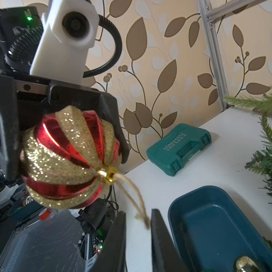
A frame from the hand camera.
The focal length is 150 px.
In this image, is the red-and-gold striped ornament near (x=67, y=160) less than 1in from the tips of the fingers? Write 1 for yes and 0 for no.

0

